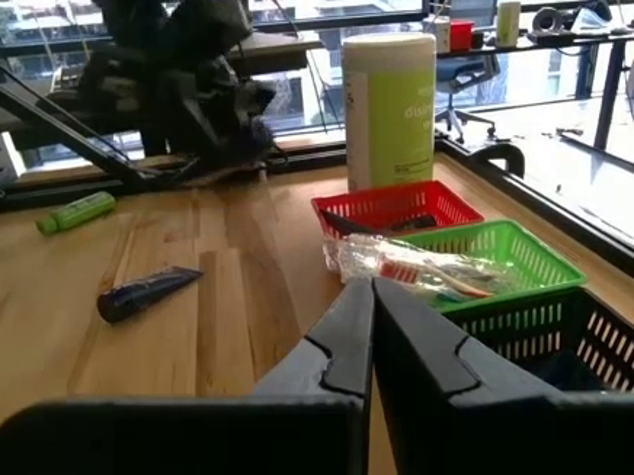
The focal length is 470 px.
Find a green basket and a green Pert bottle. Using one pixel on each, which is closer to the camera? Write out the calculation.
Green basket: at (499, 241), depth ≈ 44.2 cm
Green Pert bottle: at (98, 204), depth ≈ 63.9 cm
Depths: 44.2 < 63.9
Closer: green basket
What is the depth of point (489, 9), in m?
3.419
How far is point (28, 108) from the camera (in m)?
0.642
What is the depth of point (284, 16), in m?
3.154
